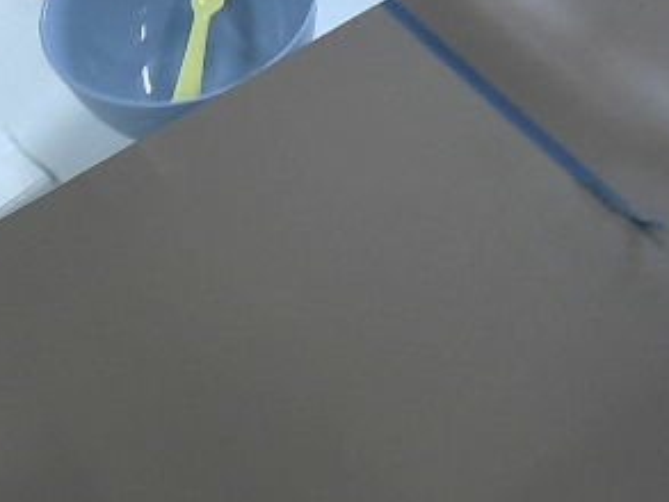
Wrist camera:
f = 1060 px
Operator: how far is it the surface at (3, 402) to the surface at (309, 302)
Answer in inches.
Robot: 6.7
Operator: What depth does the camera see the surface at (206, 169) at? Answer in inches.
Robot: 25.1
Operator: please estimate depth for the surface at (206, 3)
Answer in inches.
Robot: 31.4
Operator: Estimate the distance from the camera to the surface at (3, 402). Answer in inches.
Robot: 22.1
